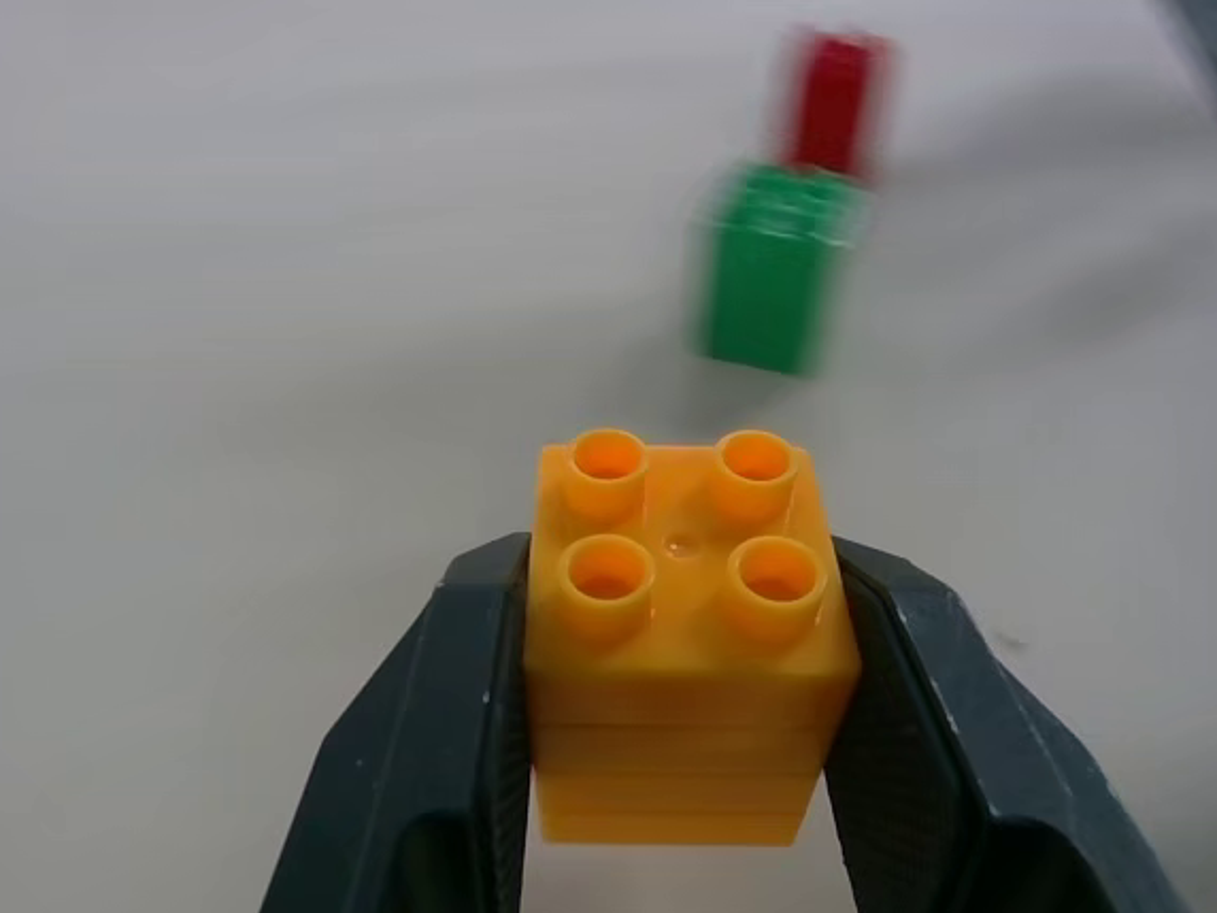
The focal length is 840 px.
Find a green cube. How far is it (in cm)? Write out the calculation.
Location: (784, 224)
Edges: (754, 364), (795, 172)
Size in pixels = √((795 - 754)² + (364 - 172)²) = 196 px
Real size ≈ 5.0 cm
Depth = focal length × real size / size in pixels = 840 × 5.0 / 196 = 21.4 cm
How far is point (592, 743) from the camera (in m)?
0.09
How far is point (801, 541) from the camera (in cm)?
8.8
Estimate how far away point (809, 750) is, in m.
0.08
